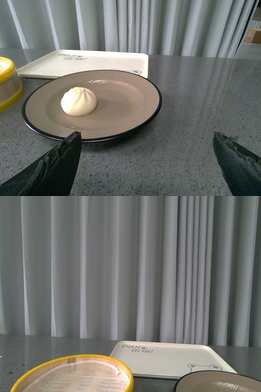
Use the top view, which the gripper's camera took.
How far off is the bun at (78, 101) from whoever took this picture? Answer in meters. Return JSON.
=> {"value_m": 0.253}
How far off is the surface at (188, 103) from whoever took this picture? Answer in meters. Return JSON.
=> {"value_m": 0.355}
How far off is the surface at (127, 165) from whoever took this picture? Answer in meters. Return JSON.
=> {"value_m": 0.212}
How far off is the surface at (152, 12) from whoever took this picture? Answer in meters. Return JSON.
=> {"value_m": 0.610}
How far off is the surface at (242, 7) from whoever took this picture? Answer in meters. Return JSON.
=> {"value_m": 0.575}
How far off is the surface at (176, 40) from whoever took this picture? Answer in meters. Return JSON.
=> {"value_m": 0.682}
